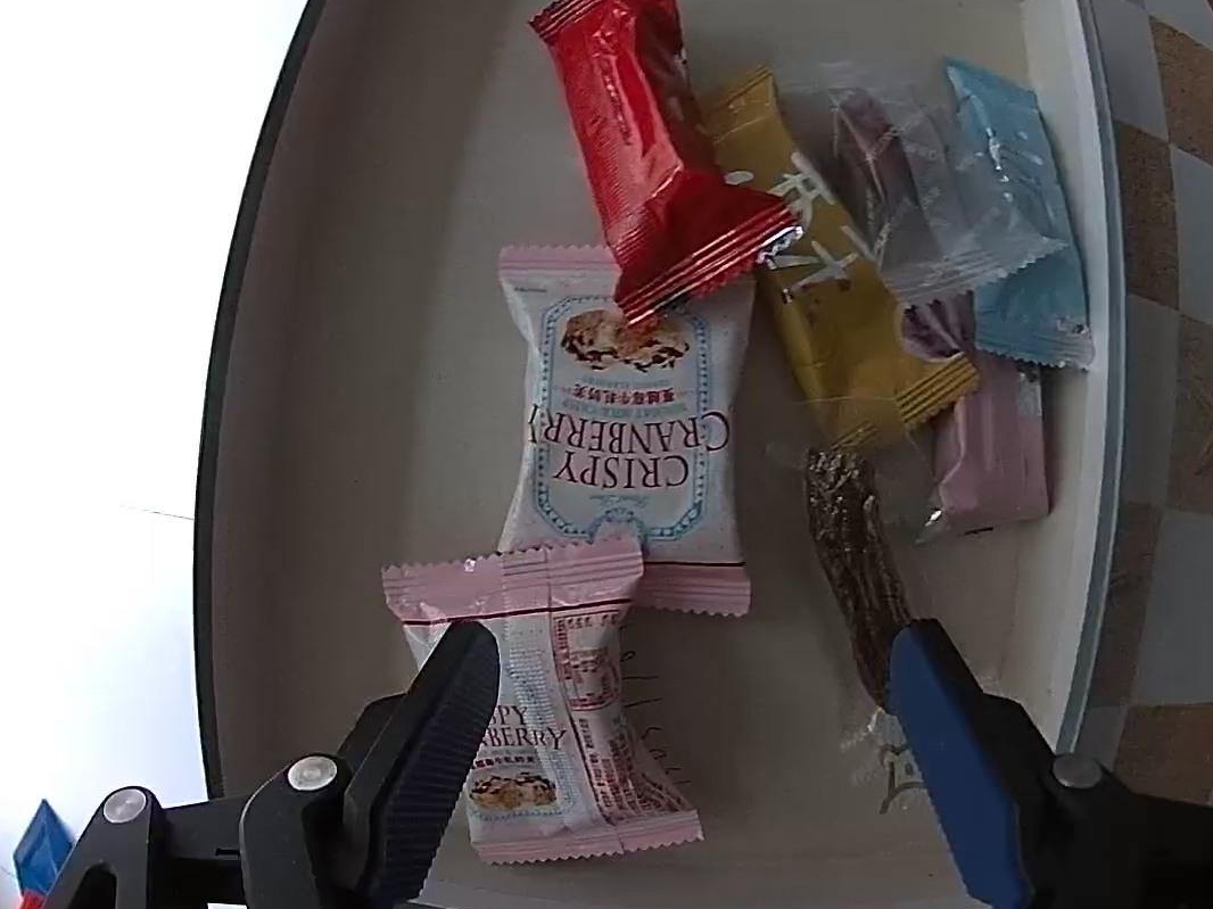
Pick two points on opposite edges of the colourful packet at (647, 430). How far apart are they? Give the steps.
Physical span: about 4.4 cm
Edge pixels: (526, 429), (732, 431)
Span in the image = sqrt((732 - 526)^2 + (431 - 429)^2) = 206 px
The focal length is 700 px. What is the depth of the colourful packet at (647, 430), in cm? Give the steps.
Depth = focal length * physical span / span in the image = 700 * 4.4 / 206 = 15.0 cm
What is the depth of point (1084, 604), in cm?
15.6
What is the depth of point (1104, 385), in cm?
15.9
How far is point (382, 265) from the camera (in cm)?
16.0
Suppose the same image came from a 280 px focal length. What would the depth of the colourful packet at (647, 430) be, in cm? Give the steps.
Depth = focal length * physical span / span in the image = 280 * 4.4 / 206 = 6.0 cm
